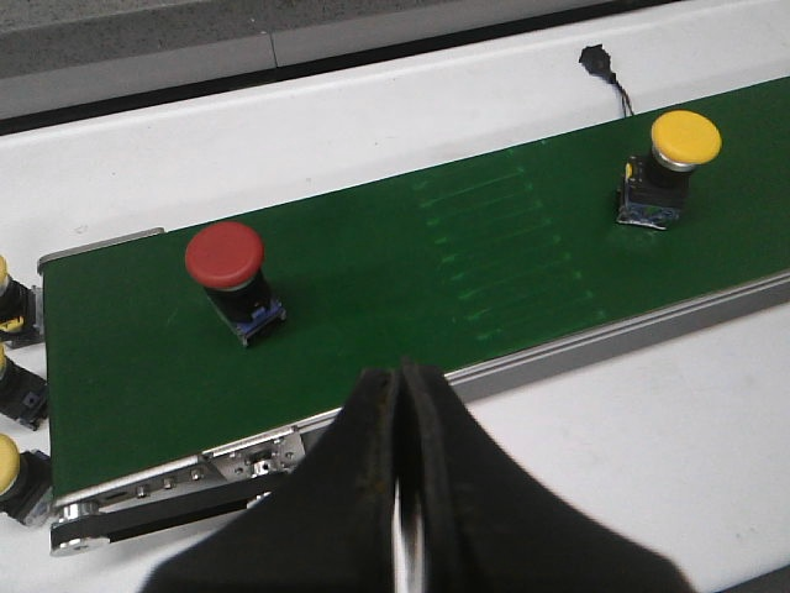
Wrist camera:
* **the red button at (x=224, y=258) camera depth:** 298 mm
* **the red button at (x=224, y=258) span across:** 37 mm
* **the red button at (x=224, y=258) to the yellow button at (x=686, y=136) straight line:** 268 mm
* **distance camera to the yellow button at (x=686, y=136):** 355 mm
